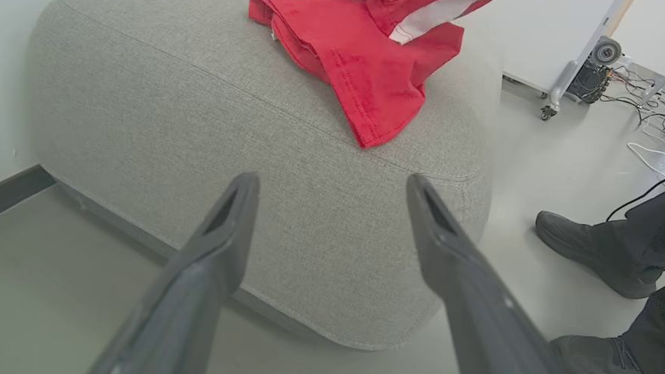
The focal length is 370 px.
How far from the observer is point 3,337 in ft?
1.386

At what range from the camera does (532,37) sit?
1539 millimetres

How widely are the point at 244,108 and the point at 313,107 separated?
0.066 metres

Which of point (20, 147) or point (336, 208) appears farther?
point (20, 147)

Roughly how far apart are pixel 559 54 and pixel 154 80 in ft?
5.576

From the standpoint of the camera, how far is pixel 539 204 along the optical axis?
1023mm

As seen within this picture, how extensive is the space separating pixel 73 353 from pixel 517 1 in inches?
70.53

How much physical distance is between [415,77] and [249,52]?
0.178m

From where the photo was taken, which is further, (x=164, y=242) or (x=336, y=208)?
(x=164, y=242)

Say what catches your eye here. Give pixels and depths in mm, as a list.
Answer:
- person [599,246]: 820 mm
- plain garment [365,72]: 341 mm
- seat [181,80]: 363 mm

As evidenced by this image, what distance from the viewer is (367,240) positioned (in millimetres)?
360

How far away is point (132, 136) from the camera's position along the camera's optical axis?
15.48 inches

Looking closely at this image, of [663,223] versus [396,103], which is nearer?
[396,103]

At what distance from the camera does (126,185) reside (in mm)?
430

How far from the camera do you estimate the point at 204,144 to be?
1.213 ft

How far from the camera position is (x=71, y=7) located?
1.296 feet

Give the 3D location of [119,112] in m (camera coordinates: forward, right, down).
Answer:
(0.387, -0.228, -0.080)

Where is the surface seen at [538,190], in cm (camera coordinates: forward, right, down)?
(108.0, 60.2, 1.0)
